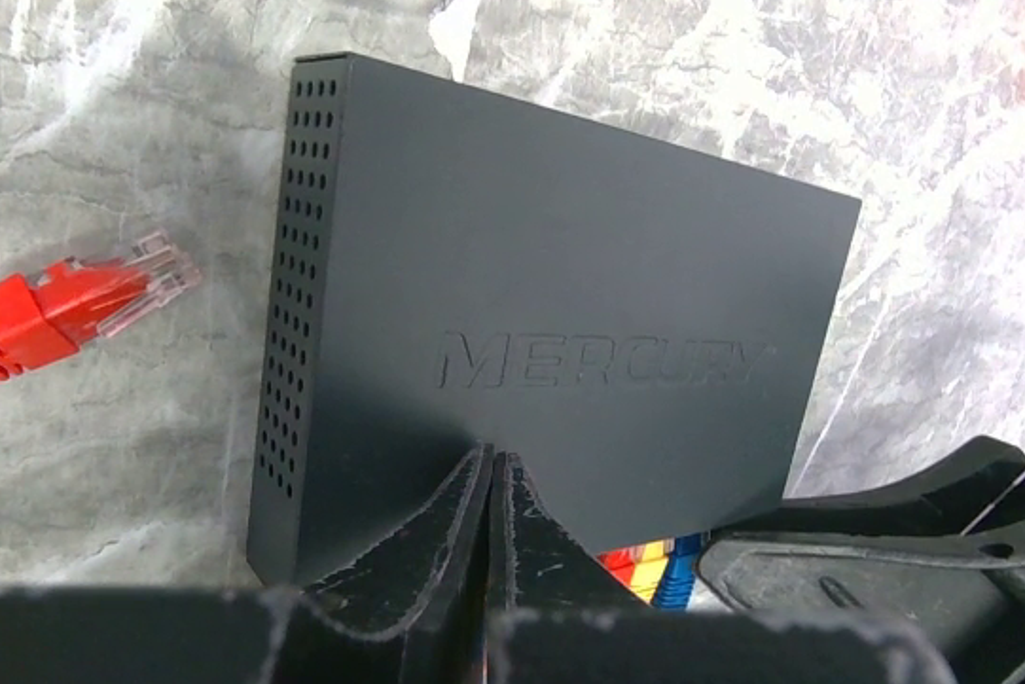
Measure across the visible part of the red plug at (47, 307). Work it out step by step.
True size ≈ 1.2 cm
Opposite edges: (36, 278), (66, 356)
Size in pixels = sqrt((66 - 36)^2 + (356 - 278)^2) = 84 px
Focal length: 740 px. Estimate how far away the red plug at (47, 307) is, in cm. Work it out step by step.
Depth = focal length * true size / size in pixels = 740 * 1.2 / 84 = 10.6 cm
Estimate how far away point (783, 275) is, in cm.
19.7
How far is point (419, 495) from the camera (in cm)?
14.4
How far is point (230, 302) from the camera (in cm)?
13.8
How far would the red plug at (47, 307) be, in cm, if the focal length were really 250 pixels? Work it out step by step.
Depth = focal length * true size / size in pixels = 250 * 1.2 / 84 = 3.6 cm
